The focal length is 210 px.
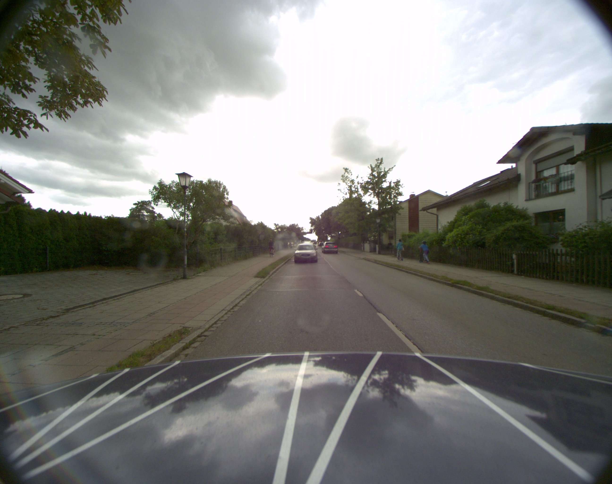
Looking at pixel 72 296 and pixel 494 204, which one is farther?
pixel 494 204

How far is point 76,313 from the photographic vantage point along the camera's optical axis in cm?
489

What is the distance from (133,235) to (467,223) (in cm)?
1805

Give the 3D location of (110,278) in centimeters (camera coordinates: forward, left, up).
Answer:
(881, 807, -139)

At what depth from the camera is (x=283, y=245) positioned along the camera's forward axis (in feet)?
139

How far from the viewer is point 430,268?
11.6 metres

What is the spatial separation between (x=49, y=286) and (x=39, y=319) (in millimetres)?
3927

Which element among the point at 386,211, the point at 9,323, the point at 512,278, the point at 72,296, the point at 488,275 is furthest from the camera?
the point at 386,211

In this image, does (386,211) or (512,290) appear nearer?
(512,290)

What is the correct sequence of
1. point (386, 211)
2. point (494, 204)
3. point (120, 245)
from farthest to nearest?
1. point (386, 211)
2. point (494, 204)
3. point (120, 245)

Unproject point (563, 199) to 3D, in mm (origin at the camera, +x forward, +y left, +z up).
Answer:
(10011, -11944, 2087)

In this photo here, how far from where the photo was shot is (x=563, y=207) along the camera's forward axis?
32.9 feet

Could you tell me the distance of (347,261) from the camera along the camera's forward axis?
18073 mm

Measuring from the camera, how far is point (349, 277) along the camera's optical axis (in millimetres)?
9926

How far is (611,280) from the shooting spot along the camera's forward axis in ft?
18.6

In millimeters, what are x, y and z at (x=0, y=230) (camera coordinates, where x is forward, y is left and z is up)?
(8132, 11613, 545)

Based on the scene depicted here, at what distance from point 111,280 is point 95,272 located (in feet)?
7.56

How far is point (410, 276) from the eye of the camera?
388 inches

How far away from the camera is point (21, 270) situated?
854 cm

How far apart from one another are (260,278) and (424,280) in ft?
22.6

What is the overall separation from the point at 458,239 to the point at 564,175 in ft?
18.4

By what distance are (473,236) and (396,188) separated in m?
20.8

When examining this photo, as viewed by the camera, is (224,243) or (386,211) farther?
(386,211)
